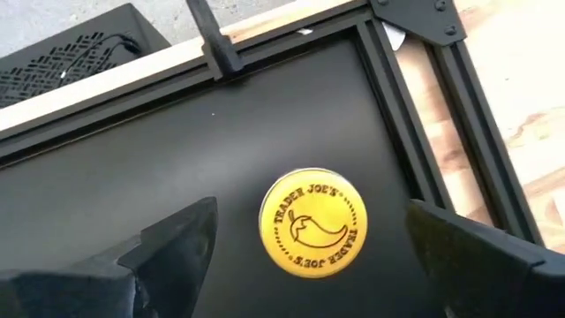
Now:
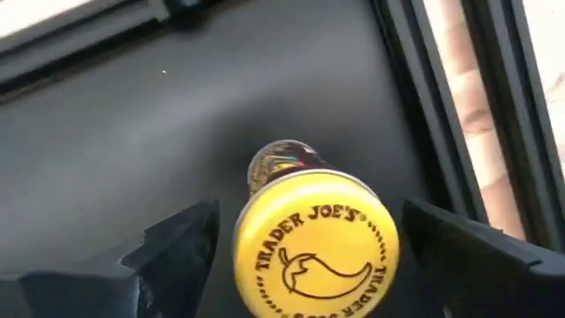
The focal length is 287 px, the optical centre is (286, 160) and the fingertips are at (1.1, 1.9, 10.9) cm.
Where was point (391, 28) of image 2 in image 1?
[379, 88]
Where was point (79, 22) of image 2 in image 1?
[161, 80]
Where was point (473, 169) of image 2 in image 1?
[450, 197]
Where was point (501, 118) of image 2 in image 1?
[472, 156]
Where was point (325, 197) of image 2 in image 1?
[317, 180]
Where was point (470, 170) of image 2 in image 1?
[446, 197]
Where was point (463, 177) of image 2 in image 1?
[441, 201]
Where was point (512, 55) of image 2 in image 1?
[473, 109]
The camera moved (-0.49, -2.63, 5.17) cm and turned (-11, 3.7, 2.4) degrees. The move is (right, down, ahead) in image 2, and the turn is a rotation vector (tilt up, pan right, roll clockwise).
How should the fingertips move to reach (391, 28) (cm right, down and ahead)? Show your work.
In image 1: (379, 88)
Lens distortion: small
With the camera's turn undone = (379, 88) rotated by (11, -3.7, -2.4) degrees = (360, 24)
Disparity in x = 360 − 391 = -31 px
Pixels from centre = 360 − 286 = 74 px
Depth = (focal length × move right − pixels from centre × move ahead) / disparity = (287 × (-0.49) − 74 × 5.17) / (-31) = (-140.63 − 382.58) / (-31) = -523.21 / (-31) = 16.9 cm
Right of the camera ≈ 6.3 cm
Down from the camera ≈ -7.9 cm
Offset = (right, down, depth) − fingertips = (6.3, -7.9, 16.9) − (1.1, 1.9, 10.9) = (5.2, -9.8, 6.0) cm
Between the fingers? no
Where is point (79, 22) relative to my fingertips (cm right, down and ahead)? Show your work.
In image 1: (161, 80)
Lens distortion: small
With the camera's turn undone = (161, 80) rotated by (11, -3.7, -2.4) degrees = (123, 19)
Disparity in x = 123 − 79 = 44 px
Pixels from centre = 123 − 286 = -163 px
Depth = (focal length × move right − pixels from centre × move ahead) / disparity = (287 × (-0.49) − (-163) × 5.17) / 44 = (-140.63 − (-842.71)) / 44 = 702.08 / 44 = 16.0 cm
Right of the camera ≈ -11.7 cm
Down from the camera ≈ -7.8 cm
Offset = (right, down, depth) − fingertips = (-11.7, -7.8, 16.0) − (1.1, 1.9, 10.9) = (-12.8, -9.7, 5.1) cm
Between the fingers? no
